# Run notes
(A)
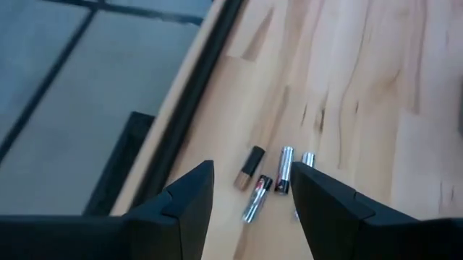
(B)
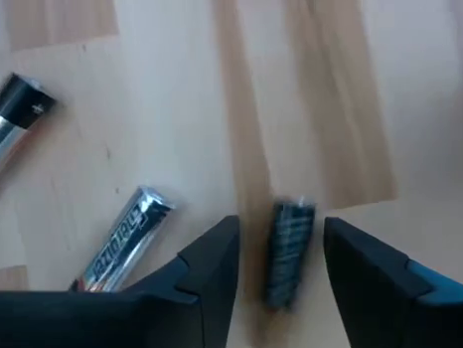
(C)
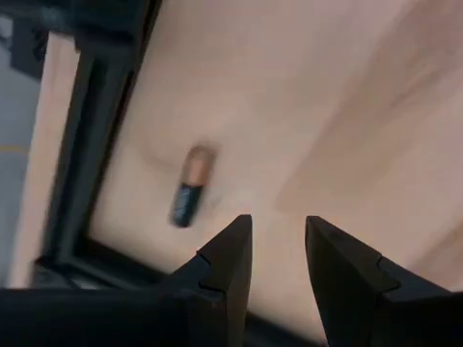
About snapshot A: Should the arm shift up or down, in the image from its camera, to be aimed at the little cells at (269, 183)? Down.
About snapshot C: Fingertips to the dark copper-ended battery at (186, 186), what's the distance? Approximately 88 mm.
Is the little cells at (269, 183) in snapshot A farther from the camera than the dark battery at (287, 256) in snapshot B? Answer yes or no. Yes.
